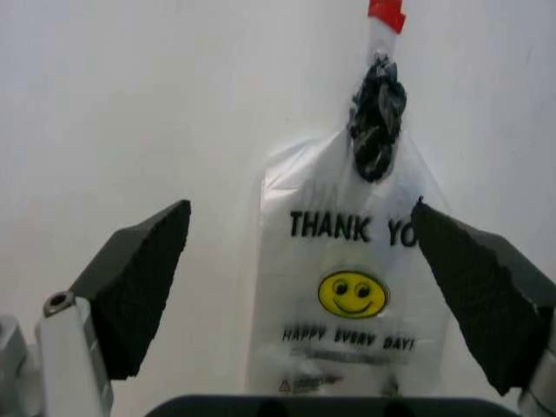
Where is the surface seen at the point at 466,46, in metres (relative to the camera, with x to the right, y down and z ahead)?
(0.294, -0.192, 0.437)

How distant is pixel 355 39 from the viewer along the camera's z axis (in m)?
0.403

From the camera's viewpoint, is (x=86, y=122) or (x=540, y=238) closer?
(x=86, y=122)

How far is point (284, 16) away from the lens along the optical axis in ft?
1.246

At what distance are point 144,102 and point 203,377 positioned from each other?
0.335 metres

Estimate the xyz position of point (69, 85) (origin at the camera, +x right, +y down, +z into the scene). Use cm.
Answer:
(-26.0, -11.7, 34.8)

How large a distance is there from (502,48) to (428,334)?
0.366m

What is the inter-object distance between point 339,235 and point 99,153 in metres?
0.348

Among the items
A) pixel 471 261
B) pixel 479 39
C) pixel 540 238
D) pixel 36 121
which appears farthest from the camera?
pixel 540 238

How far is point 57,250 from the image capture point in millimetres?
385

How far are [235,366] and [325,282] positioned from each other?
0.608 ft

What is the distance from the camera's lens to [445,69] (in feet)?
1.440

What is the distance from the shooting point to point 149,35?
354 millimetres

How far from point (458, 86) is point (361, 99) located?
0.175 metres

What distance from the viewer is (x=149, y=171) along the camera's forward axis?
1.270 ft

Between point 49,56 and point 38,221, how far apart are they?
0.527ft

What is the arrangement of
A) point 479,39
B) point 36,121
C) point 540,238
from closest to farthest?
point 36,121 < point 479,39 < point 540,238

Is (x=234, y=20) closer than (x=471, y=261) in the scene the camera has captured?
No

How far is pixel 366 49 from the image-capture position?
16.11 inches

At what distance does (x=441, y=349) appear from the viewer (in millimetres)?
469

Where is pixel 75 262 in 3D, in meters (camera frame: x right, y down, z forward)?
(-0.284, 0.055, 0.392)

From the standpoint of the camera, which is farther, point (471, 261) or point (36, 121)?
point (36, 121)

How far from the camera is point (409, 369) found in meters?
0.469
